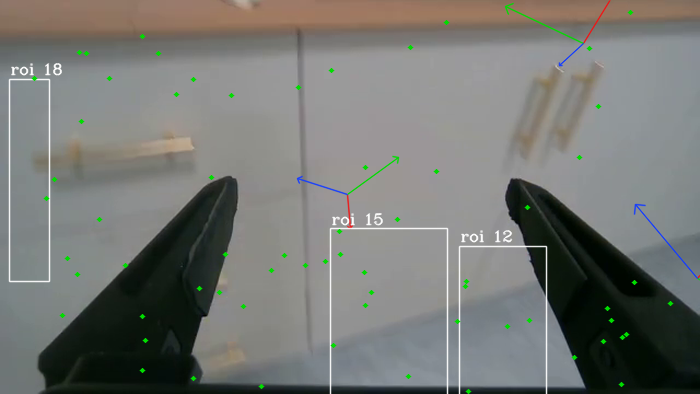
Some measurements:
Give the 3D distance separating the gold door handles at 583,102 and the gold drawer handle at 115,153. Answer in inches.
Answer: 30.5
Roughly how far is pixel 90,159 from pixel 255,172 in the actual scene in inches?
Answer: 8.2
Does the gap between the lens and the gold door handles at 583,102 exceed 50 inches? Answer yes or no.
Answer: No.
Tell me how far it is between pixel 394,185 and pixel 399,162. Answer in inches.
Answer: 1.9
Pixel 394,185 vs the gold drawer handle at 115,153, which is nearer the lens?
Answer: gold drawer handle at 115,153
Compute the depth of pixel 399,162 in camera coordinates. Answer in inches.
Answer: 24.8
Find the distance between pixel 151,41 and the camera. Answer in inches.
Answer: 15.4
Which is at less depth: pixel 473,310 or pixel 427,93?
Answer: pixel 427,93
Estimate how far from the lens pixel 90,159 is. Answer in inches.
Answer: 17.5
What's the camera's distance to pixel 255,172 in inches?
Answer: 21.4
